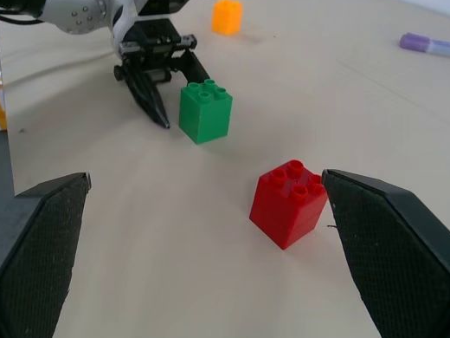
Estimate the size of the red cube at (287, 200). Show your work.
Actual size: about 4.9 cm
Edges: (261, 230), (313, 173)
Size in the image = sqrt((313 - 261)^2 + (230 - 173)^2) = 77 px
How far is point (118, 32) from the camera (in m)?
0.32
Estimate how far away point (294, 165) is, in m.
0.22
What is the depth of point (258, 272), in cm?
19.8
